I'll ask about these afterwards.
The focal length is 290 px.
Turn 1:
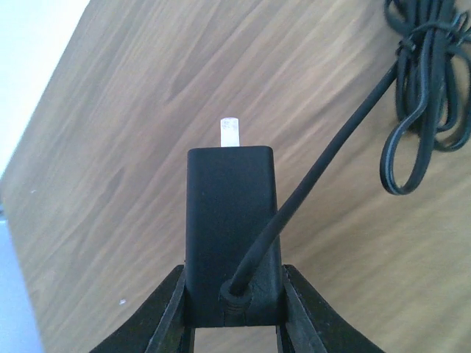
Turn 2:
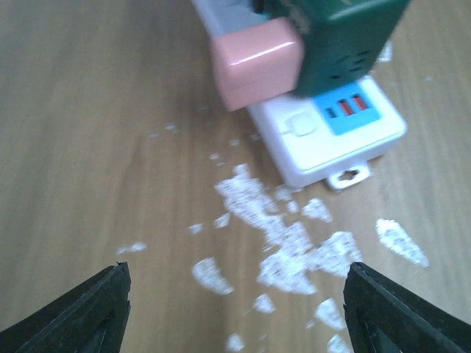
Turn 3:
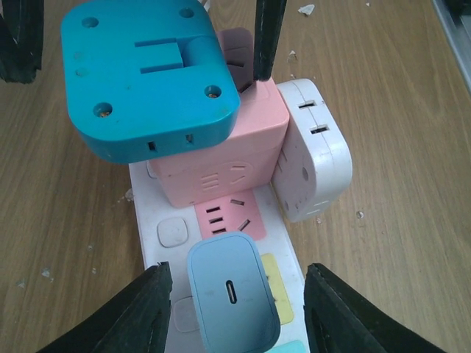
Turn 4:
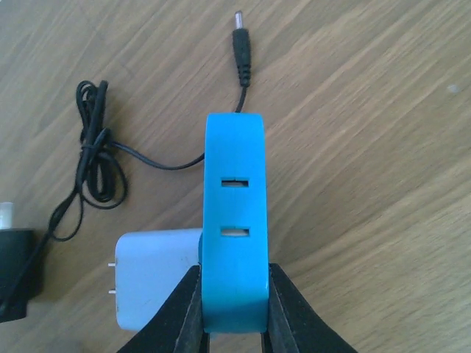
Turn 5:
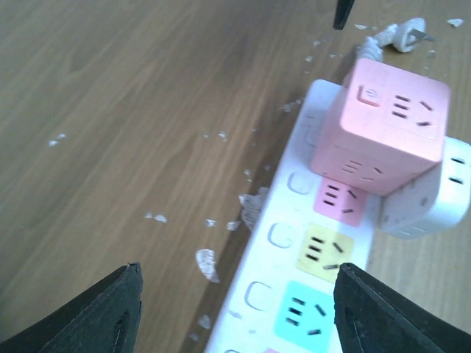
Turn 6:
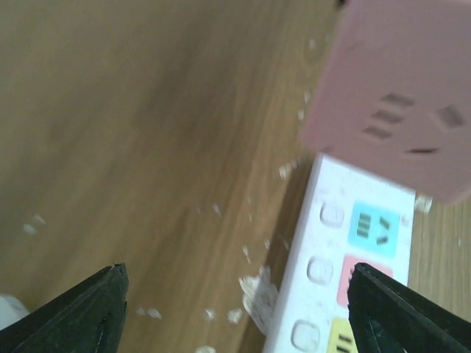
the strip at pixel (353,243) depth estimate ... 20.3 cm
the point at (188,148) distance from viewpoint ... 26.8 cm
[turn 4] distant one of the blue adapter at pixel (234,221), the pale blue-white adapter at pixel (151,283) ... the pale blue-white adapter
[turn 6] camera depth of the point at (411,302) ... 6.4 cm
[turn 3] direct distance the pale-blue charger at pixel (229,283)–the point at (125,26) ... 10.2 cm
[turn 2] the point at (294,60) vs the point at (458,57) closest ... the point at (294,60)
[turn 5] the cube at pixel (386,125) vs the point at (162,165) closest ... the cube at pixel (386,125)
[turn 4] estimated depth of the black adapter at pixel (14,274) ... 15.6 cm
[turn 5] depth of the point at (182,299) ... 20.8 cm
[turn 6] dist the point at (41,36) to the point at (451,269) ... 46.7 cm
